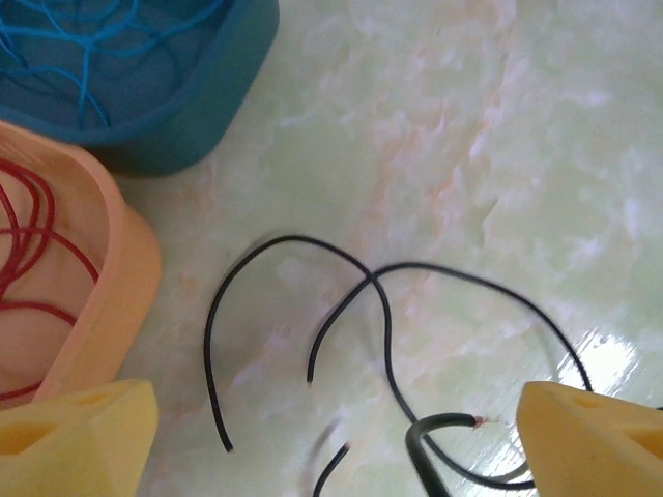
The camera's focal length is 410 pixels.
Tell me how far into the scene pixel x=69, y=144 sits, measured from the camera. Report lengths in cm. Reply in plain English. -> Pixel x=69, y=144 has a depth from the camera of 17 centimetres.
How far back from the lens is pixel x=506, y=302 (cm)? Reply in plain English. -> Seen from the camera, pixel x=506, y=302 lies at a depth of 21 centimetres.
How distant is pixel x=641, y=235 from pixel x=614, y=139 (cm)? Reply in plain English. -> The distance from pixel x=614, y=139 to pixel x=641, y=235 is 6 centimetres.
